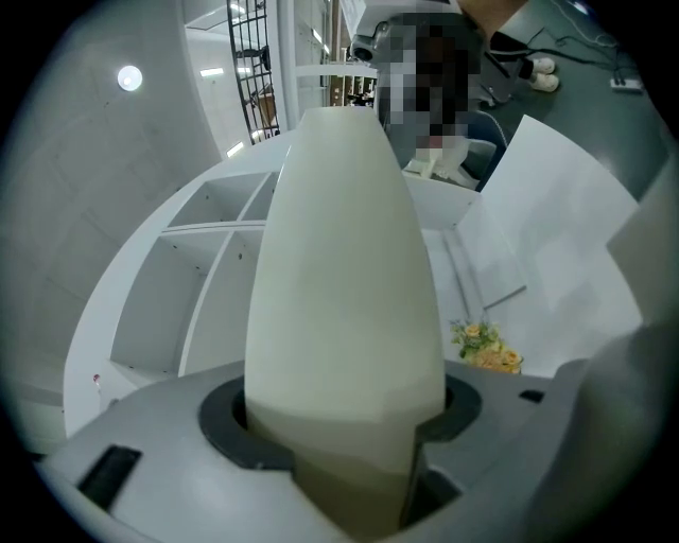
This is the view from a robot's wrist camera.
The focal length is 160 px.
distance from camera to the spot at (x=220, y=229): 33.5 cm
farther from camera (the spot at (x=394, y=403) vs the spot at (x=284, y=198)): the spot at (x=284, y=198)
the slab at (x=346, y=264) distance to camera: 5.9 cm
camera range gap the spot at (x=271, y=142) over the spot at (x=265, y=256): 137.1 cm
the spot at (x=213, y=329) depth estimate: 26.4 cm
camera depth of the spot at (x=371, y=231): 6.4 cm
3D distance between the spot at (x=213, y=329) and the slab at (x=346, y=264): 35.5 cm
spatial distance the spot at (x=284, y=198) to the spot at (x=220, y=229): 38.7 cm
